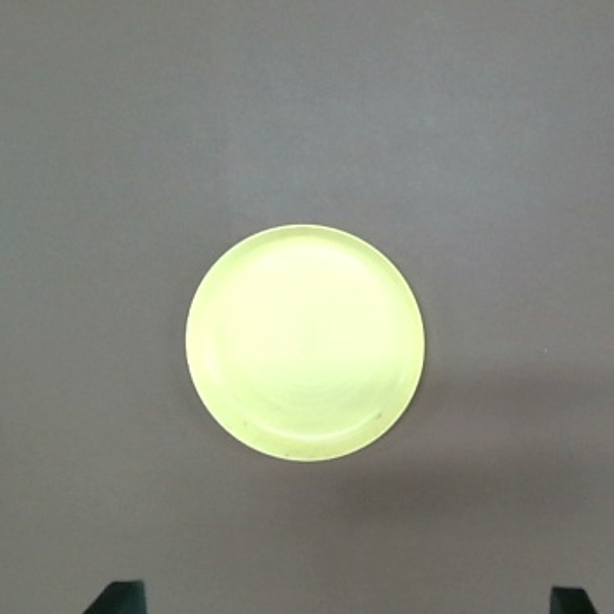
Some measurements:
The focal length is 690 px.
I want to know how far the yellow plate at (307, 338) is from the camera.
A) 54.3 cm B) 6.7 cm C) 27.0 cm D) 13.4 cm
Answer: A
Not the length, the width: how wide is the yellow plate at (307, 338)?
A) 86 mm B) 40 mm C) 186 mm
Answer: C
